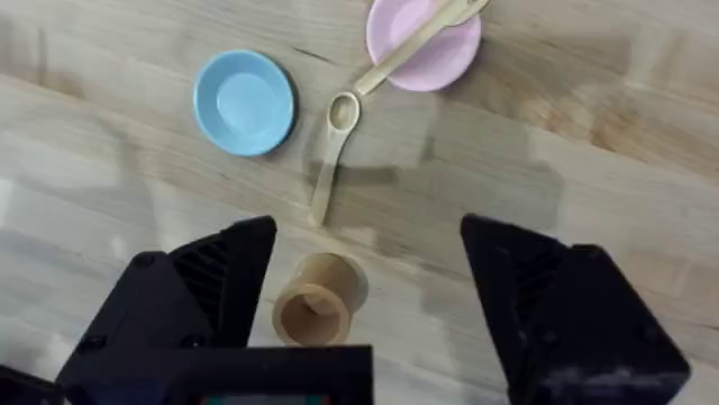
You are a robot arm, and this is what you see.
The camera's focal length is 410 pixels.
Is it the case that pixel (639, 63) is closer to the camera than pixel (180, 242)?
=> yes
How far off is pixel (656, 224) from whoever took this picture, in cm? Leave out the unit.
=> 31.2
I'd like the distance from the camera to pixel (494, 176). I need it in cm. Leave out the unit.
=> 31.6
